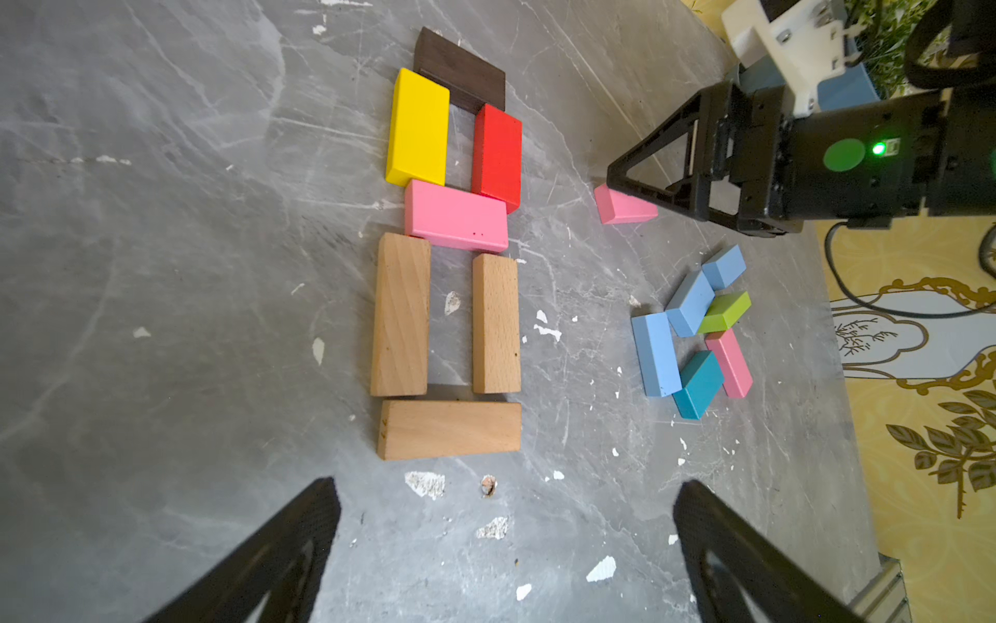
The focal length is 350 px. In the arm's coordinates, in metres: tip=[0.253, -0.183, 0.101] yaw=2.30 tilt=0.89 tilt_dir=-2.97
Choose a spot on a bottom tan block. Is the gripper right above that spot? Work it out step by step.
Bottom tan block: at (450, 428)
Where the gripper would land: (406, 456)
Offset right in the image: about 0.021 m
Offset up in the image: about 0.010 m
Image right, in the arm's axes = (cos(yaw), sin(yaw)) = (cos(2.30), sin(2.30)) = (-0.666, 0.746)
Image up, in the arm's axes = (-sin(yaw), cos(yaw)) = (-0.746, -0.666)
Move = offset right * image right + offset up * image up = 0.021 * (-0.666, 0.746) + 0.010 * (-0.746, -0.666) = (-0.021, 0.009) m
Target = tip + move = (0.253, -0.183) + (-0.021, 0.009) = (0.232, -0.174) m
Distance to move = sqrt((-0.021)^2 + 0.009^2) = 0.023 m
Lined up (within 0.02 m)? 0.023 >= 0.02, so no
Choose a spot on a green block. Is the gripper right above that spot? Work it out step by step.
Green block: at (725, 312)
Where the gripper would land: (406, 456)
Offset right in the image: about 0.277 m
Offset up in the image: about 0.091 m
Image right, in the arm's axes = (cos(yaw), sin(yaw)) = (cos(2.30), sin(2.30)) = (-0.666, 0.746)
Image up, in the arm's axes = (-sin(yaw), cos(yaw)) = (-0.746, -0.666)
Move = offset right * image right + offset up * image up = 0.277 * (-0.666, 0.746) + 0.091 * (-0.746, -0.666) = (-0.252, 0.146) m
Target = tip + move = (0.253, -0.183) + (-0.252, 0.146) = (0.001, -0.037) m
Distance to move = sqrt((-0.252)^2 + 0.146^2) = 0.291 m
Lined up (within 0.02 m)? 0.291 >= 0.02, so no
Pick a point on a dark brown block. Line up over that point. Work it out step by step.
Dark brown block: at (461, 71)
Where the gripper would land: (406, 456)
Offset right in the image: about 0.020 m
Offset up in the image: about 0.209 m
Image right, in the arm's axes = (cos(yaw), sin(yaw)) = (cos(2.30), sin(2.30)) = (-0.666, 0.746)
Image up, in the arm's axes = (-sin(yaw), cos(yaw)) = (-0.746, -0.666)
Move = offset right * image right + offset up * image up = 0.020 * (-0.666, 0.746) + 0.209 * (-0.746, -0.666) = (-0.169, -0.124) m
Target = tip + move = (0.253, -0.183) + (-0.169, -0.124) = (0.084, -0.307) m
Distance to move = sqrt((-0.169)^2 + (-0.124)^2) = 0.210 m
Lined up to begin with (within 0.02 m)? 0.210 >= 0.02, so no
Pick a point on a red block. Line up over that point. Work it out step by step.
Red block: at (498, 154)
Where the gripper would land: (406, 456)
Offset right in the image: about 0.048 m
Offset up in the image: about 0.163 m
Image right, in the arm's axes = (cos(yaw), sin(yaw)) = (cos(2.30), sin(2.30)) = (-0.666, 0.746)
Image up, in the arm's axes = (-sin(yaw), cos(yaw)) = (-0.746, -0.666)
Move = offset right * image right + offset up * image up = 0.048 * (-0.666, 0.746) + 0.163 * (-0.746, -0.666) = (-0.154, -0.073) m
Target = tip + move = (0.253, -0.183) + (-0.154, -0.073) = (0.099, -0.256) m
Distance to move = sqrt((-0.154)^2 + (-0.073)^2) = 0.170 m
Lined up to begin with (within 0.02 m)? 0.170 >= 0.02, so no
